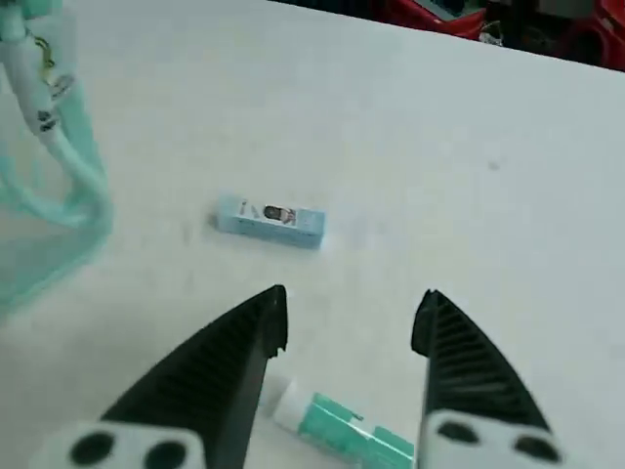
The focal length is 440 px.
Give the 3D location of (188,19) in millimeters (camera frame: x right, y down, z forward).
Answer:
(-114, -185, 378)

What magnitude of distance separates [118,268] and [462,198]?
22.9cm

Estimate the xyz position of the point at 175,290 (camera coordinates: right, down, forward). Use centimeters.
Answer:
(-7.9, 3.0, 23.5)

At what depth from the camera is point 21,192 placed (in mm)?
253

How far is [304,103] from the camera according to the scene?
0.342 meters

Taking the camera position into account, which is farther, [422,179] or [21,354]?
[422,179]

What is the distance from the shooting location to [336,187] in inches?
11.76

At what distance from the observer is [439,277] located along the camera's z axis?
0.275m

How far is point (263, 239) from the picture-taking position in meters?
0.264

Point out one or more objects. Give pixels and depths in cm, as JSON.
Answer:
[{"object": "small blue box", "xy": [270, 220], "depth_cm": 26.0}, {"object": "green stick", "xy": [337, 430], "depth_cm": 20.8}]

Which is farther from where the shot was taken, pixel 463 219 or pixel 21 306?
pixel 463 219

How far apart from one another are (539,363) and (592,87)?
1.039ft

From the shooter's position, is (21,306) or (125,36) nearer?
(21,306)

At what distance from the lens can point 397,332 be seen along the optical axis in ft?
0.812

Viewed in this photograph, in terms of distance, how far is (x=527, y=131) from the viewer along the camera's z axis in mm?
377

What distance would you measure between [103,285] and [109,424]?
17.1 centimetres

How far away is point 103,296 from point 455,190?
0.780 ft

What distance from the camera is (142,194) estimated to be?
26.6cm
